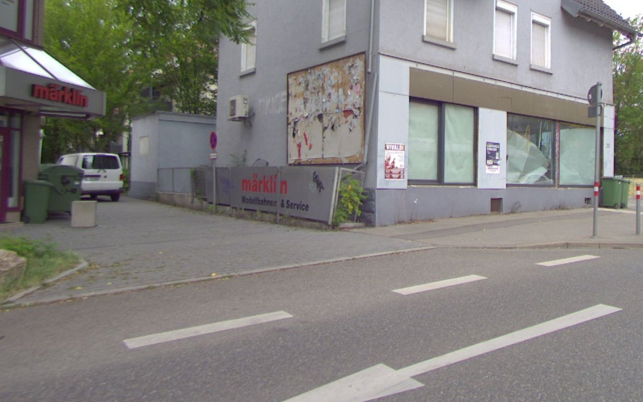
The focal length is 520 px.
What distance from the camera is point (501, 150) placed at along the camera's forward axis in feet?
46.8

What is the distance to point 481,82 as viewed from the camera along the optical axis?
1369 centimetres

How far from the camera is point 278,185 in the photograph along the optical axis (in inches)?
546

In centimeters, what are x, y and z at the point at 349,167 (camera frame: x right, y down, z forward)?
(66, -73, 1182)

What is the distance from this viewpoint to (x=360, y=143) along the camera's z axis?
1228 cm

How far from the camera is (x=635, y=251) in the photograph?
8801mm

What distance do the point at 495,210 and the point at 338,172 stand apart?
524cm

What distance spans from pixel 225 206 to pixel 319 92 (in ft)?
17.0

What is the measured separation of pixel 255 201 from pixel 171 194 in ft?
24.3

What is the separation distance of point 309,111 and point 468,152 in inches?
176

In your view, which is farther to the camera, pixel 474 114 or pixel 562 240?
pixel 474 114

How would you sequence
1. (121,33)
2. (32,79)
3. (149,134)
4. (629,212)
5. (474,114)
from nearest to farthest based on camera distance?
(121,33)
(32,79)
(474,114)
(629,212)
(149,134)

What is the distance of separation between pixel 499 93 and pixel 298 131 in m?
5.75

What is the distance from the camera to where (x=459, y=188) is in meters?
13.4

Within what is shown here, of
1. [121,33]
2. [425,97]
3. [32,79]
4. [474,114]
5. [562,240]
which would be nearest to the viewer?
[562,240]

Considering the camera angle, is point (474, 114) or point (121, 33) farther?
point (474, 114)

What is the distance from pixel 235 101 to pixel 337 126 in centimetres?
534

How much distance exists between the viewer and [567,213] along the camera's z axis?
14.2 meters

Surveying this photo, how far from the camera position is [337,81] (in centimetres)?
1301

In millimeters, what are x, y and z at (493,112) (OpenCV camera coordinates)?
(4794, -2349, 14004)

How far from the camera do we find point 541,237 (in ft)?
32.8

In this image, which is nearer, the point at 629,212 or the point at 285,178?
the point at 285,178

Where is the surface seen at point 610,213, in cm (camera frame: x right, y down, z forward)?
(859, 37, 1482)
